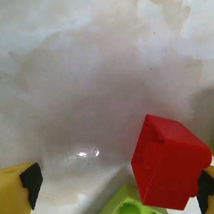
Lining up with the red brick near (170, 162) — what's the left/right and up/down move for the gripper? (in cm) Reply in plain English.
I'd say 2.1 centimeters to the right and 2.2 centimeters up.
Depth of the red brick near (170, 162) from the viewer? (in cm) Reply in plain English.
The red brick near (170, 162) sits about 6.9 centimeters away.
